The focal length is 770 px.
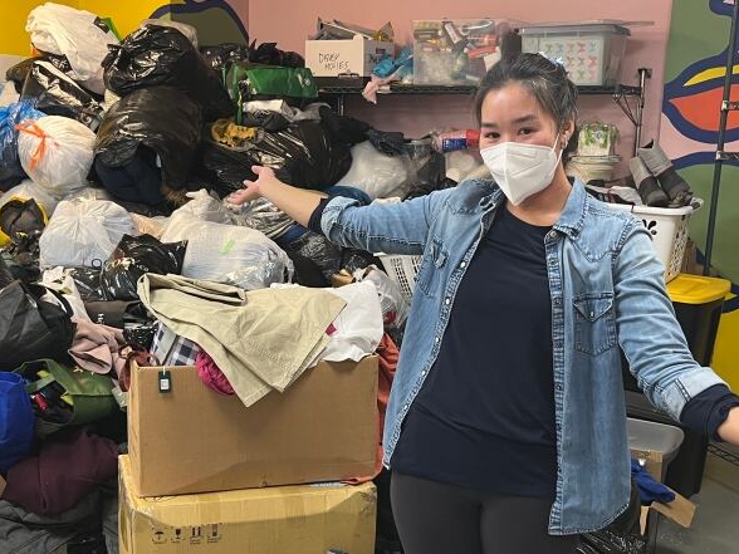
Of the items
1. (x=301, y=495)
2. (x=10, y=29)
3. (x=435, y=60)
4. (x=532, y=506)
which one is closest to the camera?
(x=532, y=506)

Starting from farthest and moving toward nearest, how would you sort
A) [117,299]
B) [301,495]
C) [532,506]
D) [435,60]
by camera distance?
[435,60] > [117,299] > [301,495] > [532,506]

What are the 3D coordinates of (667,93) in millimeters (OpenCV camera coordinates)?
(1296, -797, 3302)

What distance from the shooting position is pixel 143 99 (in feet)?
10.5

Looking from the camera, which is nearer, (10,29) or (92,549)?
(92,549)

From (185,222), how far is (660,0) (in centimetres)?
221

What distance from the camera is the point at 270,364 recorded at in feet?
6.50

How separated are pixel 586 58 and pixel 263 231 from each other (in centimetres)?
149

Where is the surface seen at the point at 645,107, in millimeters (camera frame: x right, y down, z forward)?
(1218, -749, 3360)

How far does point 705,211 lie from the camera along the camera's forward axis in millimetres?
3326

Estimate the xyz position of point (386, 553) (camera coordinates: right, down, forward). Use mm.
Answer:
(51, 813, 2276)

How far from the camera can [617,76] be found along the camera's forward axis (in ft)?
10.5

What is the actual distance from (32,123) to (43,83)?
0.45m

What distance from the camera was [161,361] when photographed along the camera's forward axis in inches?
78.3

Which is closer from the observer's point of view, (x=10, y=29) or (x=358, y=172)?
(x=358, y=172)

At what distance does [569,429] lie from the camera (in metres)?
1.19

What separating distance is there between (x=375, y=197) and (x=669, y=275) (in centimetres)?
132

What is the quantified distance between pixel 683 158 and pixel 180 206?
2.18 metres

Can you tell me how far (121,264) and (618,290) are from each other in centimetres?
193

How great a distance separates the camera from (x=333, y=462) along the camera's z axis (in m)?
2.13

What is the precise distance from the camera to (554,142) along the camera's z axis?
127cm

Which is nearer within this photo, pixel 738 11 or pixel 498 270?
pixel 498 270

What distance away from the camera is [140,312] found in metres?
2.51
